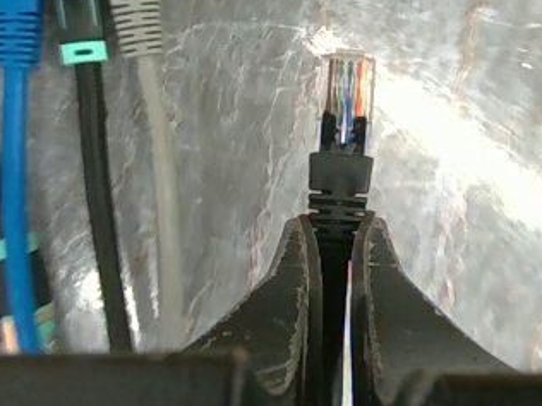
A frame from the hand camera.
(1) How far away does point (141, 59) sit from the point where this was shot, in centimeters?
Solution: About 18.0 cm from the camera.
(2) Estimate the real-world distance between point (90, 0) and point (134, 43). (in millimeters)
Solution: Roughly 15 mm in a straight line.
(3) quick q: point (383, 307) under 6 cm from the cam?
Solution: No
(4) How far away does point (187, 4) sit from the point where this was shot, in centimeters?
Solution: Looks like 19.6 cm.
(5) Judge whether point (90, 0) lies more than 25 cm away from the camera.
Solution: No
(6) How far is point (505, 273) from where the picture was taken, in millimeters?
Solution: 213 mm, roughly.
